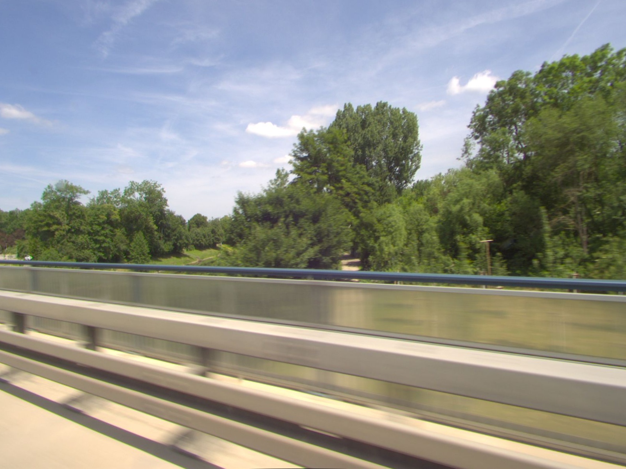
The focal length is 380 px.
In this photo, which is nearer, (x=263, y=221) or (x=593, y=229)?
(x=263, y=221)

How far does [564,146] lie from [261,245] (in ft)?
95.1

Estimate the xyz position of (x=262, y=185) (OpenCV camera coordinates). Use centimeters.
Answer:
(-413, -380, 3116)

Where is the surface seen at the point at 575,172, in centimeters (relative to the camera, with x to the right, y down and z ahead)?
(2242, -510, 3395)

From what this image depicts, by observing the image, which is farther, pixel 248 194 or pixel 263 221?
pixel 248 194

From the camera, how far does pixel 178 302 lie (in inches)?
157

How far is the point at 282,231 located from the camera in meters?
23.9

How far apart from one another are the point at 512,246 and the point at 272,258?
29.5 meters

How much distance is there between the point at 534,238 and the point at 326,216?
22.3 meters

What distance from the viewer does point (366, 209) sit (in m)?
42.4

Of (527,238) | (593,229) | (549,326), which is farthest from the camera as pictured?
(527,238)

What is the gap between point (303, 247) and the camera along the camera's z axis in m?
23.5

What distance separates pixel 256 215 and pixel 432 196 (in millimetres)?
32338

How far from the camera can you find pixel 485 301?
30.8 m

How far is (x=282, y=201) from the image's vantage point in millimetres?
26125

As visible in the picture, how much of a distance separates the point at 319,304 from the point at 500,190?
70.8ft

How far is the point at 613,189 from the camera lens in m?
31.9

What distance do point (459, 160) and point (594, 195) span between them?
2923 cm

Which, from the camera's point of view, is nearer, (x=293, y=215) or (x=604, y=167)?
(x=293, y=215)

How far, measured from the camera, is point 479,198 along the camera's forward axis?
39213mm

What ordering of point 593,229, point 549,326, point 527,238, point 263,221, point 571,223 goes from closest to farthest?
point 549,326 → point 263,221 → point 571,223 → point 593,229 → point 527,238

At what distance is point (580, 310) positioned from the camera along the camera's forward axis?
25.3 meters

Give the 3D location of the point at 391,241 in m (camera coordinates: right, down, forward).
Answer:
(8.50, 0.75, 42.22)
